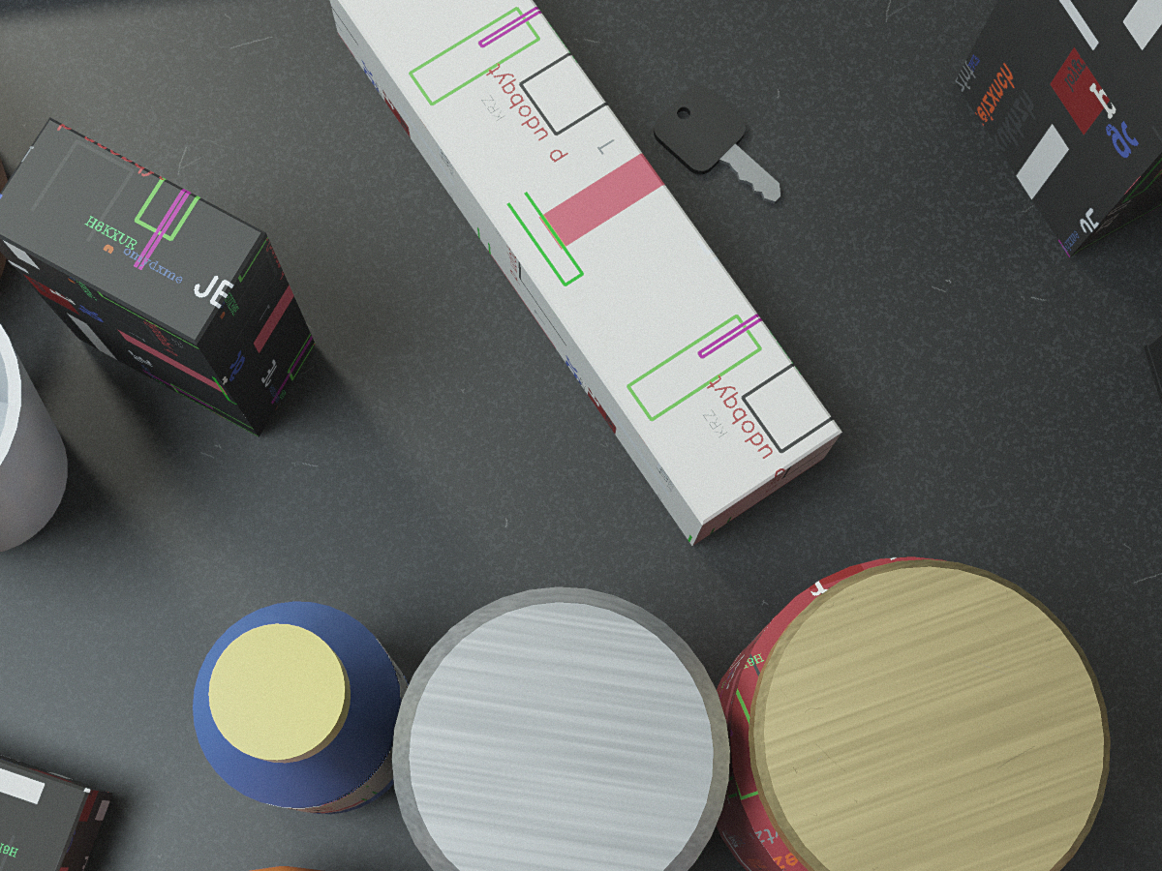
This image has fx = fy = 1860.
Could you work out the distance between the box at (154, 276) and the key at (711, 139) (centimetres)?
approx. 18.5 centimeters
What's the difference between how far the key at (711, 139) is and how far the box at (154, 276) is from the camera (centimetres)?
approx. 11.2 centimeters
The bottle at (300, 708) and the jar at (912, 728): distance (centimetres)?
approx. 13.5 centimeters
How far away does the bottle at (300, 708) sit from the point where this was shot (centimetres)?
approx. 41.1 centimeters
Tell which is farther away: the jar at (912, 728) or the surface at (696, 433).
the surface at (696, 433)
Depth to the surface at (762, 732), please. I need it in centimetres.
approx. 40.7 centimeters
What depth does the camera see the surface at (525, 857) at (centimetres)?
approx. 39.8 centimeters
